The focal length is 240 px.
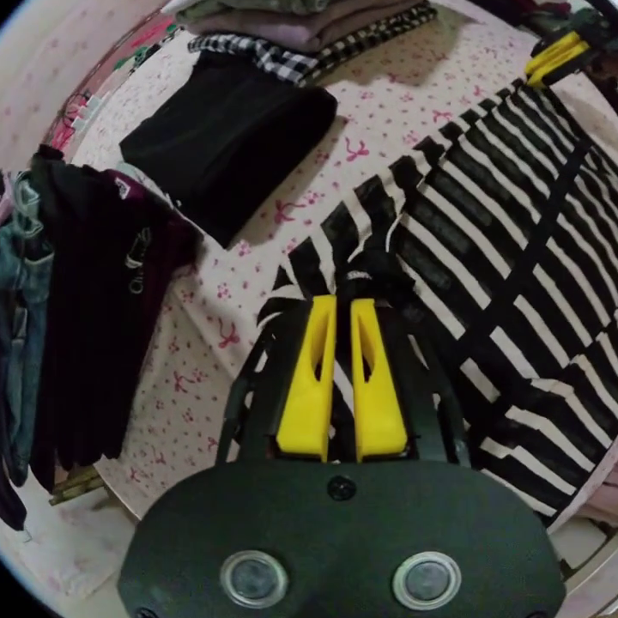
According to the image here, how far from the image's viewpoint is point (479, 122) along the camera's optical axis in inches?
8.17

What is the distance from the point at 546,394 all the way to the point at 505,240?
0.604ft

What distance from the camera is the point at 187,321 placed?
29.2 centimetres

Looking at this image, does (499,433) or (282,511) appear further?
(499,433)

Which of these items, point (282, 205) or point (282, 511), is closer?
point (282, 511)

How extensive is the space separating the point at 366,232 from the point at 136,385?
388mm

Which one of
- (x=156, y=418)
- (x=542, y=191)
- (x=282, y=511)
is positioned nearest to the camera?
(x=282, y=511)

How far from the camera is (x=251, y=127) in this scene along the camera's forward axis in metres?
0.196

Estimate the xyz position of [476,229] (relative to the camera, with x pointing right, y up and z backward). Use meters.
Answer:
(0.181, 0.087, -0.213)

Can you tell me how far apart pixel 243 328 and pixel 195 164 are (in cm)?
18.2

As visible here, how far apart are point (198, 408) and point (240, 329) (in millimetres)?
127

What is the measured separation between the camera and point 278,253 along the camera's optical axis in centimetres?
26.6

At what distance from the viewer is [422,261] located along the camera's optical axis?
227mm

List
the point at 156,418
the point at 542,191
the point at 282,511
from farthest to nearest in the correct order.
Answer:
the point at 156,418 → the point at 542,191 → the point at 282,511

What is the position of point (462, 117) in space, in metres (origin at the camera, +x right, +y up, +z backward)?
(0.189, 0.251, -0.210)

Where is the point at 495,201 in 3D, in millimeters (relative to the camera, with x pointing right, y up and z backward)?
(212, 125, -207)

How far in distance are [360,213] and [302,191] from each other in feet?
0.256

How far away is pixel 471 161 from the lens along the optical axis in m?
0.212

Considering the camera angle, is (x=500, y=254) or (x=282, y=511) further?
(x=500, y=254)

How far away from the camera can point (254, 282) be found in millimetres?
272

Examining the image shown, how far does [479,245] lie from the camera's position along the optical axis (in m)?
0.212

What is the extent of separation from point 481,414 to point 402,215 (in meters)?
0.234

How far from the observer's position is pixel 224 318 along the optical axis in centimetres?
28.0
